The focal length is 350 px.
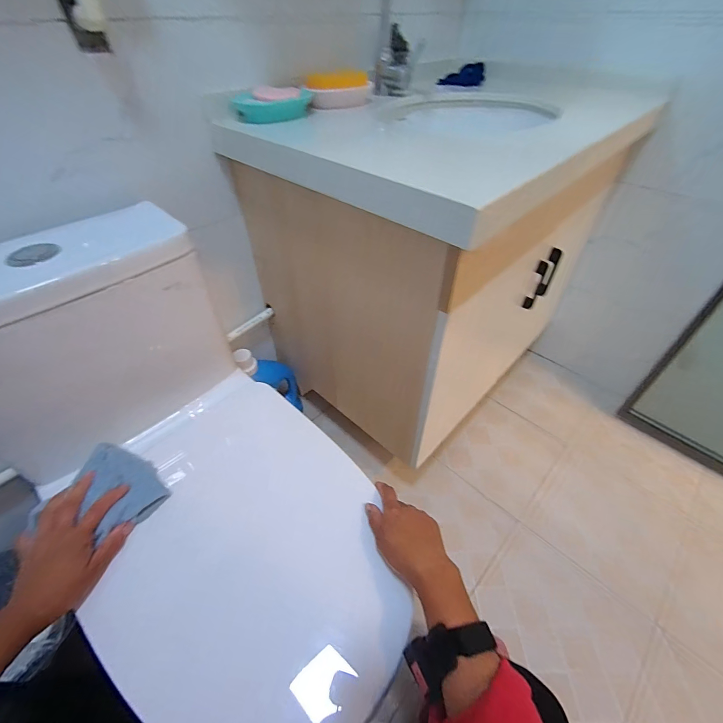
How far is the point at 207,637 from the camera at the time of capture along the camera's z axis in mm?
416

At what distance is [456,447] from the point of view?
1041 mm

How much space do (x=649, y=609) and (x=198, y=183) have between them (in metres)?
1.300

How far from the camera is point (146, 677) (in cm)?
38.3

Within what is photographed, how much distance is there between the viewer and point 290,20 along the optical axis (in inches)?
26.49

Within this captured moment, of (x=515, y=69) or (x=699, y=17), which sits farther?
(x=515, y=69)

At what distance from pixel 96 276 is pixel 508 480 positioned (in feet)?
3.297

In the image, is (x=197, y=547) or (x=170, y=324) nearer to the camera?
(x=197, y=547)

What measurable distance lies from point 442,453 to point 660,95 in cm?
101.0

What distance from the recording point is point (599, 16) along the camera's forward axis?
81.9 cm

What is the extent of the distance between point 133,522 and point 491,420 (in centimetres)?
96.4

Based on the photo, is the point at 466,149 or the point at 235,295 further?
the point at 466,149

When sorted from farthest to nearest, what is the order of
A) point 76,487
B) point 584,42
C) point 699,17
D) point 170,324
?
point 584,42 → point 699,17 → point 170,324 → point 76,487

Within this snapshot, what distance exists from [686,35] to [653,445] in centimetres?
99.0

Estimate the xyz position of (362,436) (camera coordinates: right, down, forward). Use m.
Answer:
(0.002, 0.224, 1.062)

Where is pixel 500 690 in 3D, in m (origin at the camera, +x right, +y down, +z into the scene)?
(0.116, 0.276, 0.296)

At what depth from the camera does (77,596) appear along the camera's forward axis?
1.279 feet

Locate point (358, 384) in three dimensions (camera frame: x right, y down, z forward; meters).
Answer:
(-0.008, 0.053, 0.807)

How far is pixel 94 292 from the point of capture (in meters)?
0.455

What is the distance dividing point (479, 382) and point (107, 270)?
2.596 feet

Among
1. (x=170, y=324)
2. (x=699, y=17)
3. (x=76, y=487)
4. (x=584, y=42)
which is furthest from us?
(x=584, y=42)

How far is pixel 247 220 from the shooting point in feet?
2.510

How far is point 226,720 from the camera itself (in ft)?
1.220
